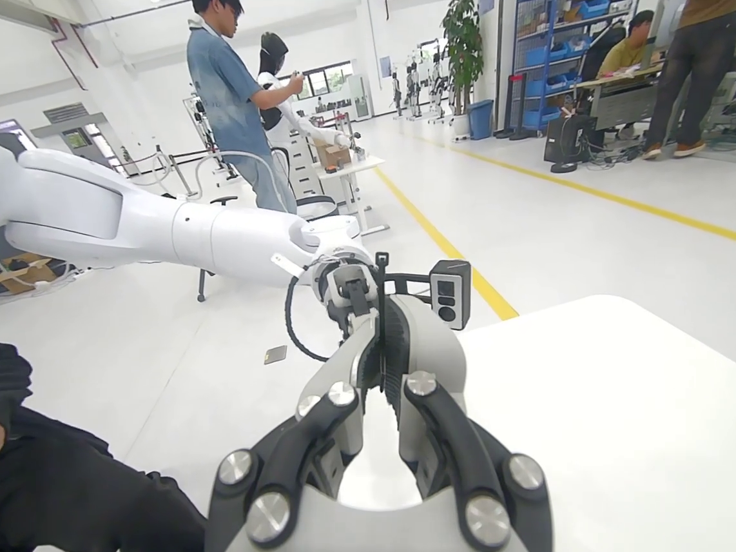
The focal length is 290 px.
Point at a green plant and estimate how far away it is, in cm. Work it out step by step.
Pixel: (460, 25)
Opposite edges: (449, 56), (482, 52)
Size in the image = √((482 − 449)² + (56 − 52)²) = 33 px
Physical size ≈ 46.4 cm
Distance from the camera = focal length × physical size / size in the image = 290 × 46.4 / 33 = 407.8 cm
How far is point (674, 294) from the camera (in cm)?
142.7
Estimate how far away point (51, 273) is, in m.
3.396
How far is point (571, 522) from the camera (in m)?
0.310
